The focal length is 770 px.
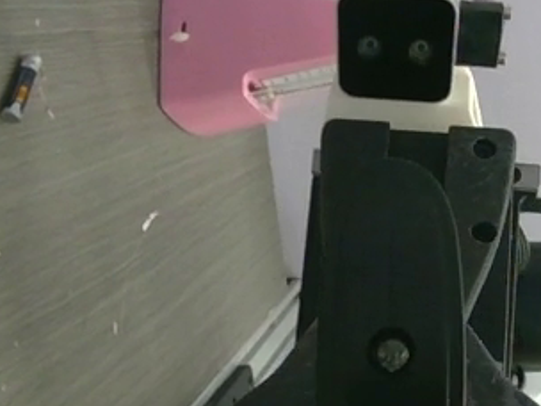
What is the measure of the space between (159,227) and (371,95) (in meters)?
0.335

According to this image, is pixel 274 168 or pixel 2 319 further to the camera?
pixel 274 168

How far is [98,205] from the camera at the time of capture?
0.518 meters

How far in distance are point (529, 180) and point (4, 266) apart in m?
0.284

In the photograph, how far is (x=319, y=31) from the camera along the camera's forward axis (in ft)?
1.919

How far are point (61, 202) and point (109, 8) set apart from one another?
14.9 cm

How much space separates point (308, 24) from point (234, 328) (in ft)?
0.941

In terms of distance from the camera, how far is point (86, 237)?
19.73 inches

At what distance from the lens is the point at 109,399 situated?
513mm

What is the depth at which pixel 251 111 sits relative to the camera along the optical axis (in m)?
0.623

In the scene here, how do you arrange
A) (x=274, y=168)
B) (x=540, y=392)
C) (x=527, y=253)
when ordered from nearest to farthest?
(x=527, y=253) < (x=540, y=392) < (x=274, y=168)

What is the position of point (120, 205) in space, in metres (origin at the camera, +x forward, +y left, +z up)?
(0.543, 0.098, -0.002)

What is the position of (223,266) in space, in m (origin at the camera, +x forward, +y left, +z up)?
(0.702, 0.039, -0.057)

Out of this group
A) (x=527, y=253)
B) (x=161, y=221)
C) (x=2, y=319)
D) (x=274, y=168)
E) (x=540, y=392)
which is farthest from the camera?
(x=274, y=168)

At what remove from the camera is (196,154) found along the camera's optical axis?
0.664 metres

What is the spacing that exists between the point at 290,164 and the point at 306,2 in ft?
0.934

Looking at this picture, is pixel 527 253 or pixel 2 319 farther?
pixel 2 319

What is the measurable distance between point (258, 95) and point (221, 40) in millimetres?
50

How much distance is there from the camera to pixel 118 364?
1.723 feet

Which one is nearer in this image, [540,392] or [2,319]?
[540,392]

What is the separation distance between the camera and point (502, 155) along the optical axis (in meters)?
0.244

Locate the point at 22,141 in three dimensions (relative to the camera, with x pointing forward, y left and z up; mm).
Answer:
(450, 133, 33)

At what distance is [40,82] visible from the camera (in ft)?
1.542
